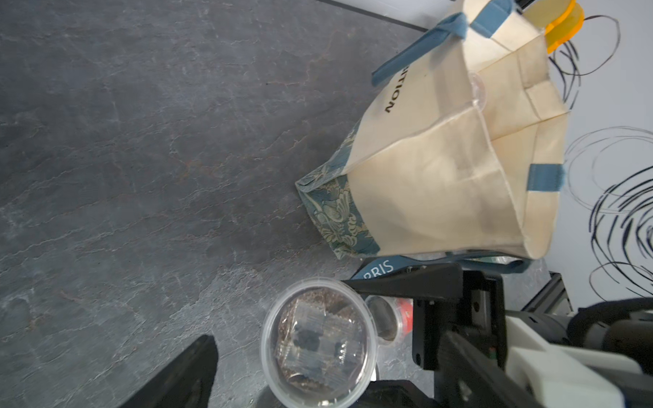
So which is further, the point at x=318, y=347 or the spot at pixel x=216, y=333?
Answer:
The spot at pixel x=216, y=333
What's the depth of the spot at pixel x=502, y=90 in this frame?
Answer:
Roughly 14.8 inches
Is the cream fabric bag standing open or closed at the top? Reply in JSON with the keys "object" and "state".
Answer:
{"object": "cream fabric bag", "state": "open"}
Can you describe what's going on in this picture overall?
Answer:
A black gripper reaches in from the bottom right, with a clear, round-topped container between its jaws. Beyond it, a cream tote bag with blue straps and a patterned blue base rests on a dark grey, stone-like surface. To the right is a pale area with black looping line patterns, and something bright yellow-orange shows near the top.
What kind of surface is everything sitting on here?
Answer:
It's a dark grey, stone-like surface with faint lighter veins running across it.
